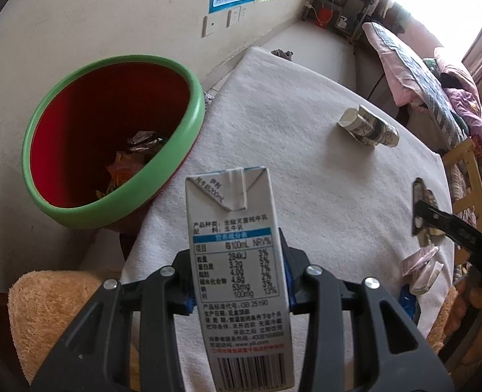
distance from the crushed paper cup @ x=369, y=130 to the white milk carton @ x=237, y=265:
0.249 metres.
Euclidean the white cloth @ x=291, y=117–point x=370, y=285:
0.219 metres.
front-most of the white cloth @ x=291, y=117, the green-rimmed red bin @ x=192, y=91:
The green-rimmed red bin.
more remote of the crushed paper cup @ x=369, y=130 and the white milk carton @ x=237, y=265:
The crushed paper cup.
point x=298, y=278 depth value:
0.077 metres.
